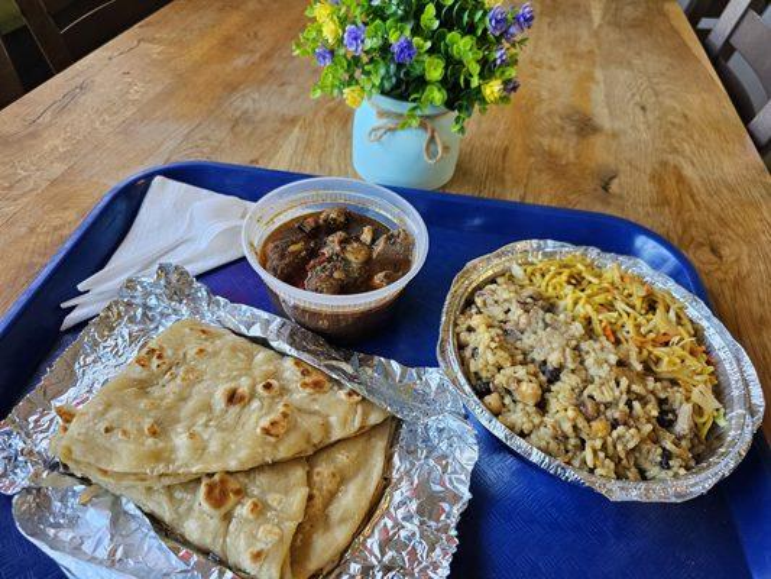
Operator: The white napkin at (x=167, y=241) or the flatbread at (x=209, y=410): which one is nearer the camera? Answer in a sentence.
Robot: Of the white napkin at (x=167, y=241) and the flatbread at (x=209, y=410), the lower depth value goes to the flatbread.
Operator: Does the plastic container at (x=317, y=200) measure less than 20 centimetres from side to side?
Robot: yes
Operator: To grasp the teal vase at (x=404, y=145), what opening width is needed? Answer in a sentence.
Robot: Side to side, the width of the teal vase at (x=404, y=145) is about 7.6 centimetres.
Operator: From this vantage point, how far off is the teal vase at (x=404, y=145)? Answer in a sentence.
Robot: Judging by eye, the teal vase at (x=404, y=145) is 56.2 centimetres from the camera.
